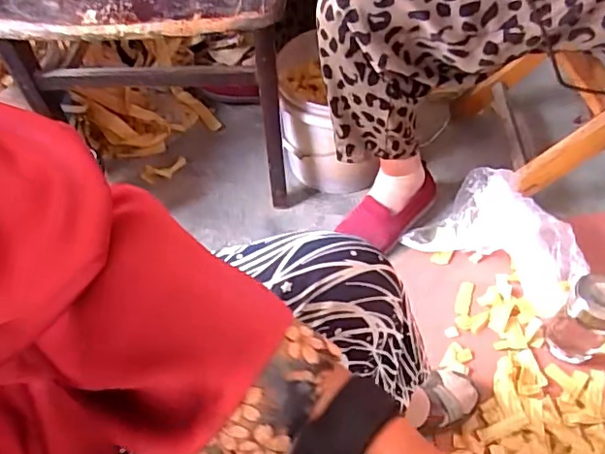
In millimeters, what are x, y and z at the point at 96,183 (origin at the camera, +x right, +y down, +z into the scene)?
(-98, -21, 267)

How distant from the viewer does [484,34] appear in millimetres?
660

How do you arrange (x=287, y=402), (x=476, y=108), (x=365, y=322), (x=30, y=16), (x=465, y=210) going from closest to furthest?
1. (x=287, y=402)
2. (x=365, y=322)
3. (x=30, y=16)
4. (x=465, y=210)
5. (x=476, y=108)

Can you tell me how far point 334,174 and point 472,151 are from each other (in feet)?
0.92

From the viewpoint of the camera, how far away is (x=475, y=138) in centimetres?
111.1

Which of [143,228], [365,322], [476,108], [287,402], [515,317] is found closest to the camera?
[287,402]

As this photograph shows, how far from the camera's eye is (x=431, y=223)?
1.01 m

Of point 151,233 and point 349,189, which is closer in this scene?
point 151,233

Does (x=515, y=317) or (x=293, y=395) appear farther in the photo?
(x=515, y=317)

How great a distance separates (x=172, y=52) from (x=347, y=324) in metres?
1.00

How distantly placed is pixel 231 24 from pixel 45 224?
20.41 inches

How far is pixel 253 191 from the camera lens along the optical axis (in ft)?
3.50

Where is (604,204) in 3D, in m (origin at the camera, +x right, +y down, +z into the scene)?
(0.572, -0.043, 1.036)

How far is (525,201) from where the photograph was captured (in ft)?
2.75

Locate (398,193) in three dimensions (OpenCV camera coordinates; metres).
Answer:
(0.165, -0.057, 0.943)

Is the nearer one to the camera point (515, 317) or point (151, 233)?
point (151, 233)

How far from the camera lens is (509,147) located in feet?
3.23

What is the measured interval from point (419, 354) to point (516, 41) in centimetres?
39.6

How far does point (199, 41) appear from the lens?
3.883 ft

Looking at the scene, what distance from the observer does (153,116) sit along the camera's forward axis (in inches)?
43.96

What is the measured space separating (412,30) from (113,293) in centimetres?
52.8

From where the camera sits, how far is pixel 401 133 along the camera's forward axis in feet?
2.60

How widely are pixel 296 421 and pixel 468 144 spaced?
3.152 feet
